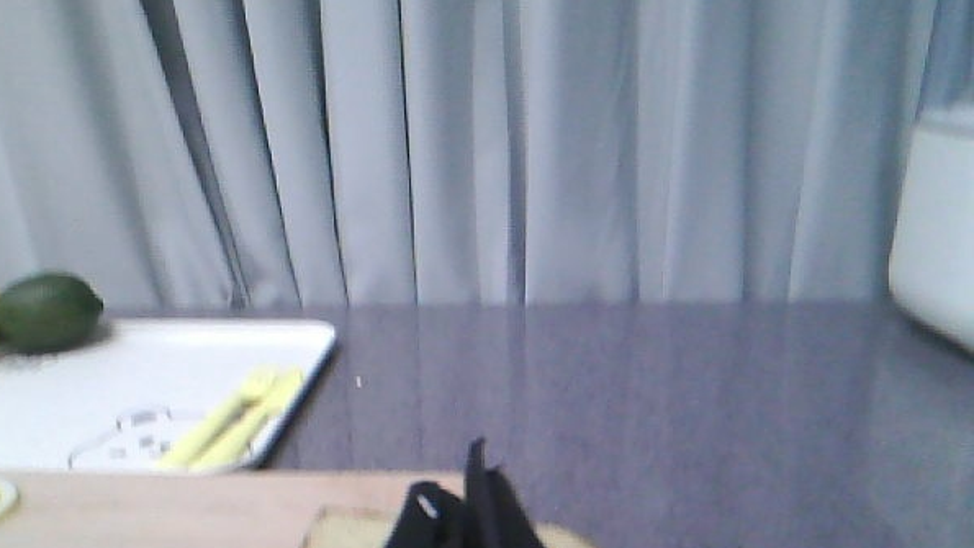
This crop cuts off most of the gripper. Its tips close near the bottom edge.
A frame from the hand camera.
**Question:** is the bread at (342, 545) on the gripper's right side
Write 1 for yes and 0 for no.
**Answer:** 0

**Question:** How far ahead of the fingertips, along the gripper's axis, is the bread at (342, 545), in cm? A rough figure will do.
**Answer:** About 20 cm, forward only.

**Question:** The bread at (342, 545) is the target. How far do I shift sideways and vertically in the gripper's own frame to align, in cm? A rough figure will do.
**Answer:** Go 5 cm to the left and 15 cm down.

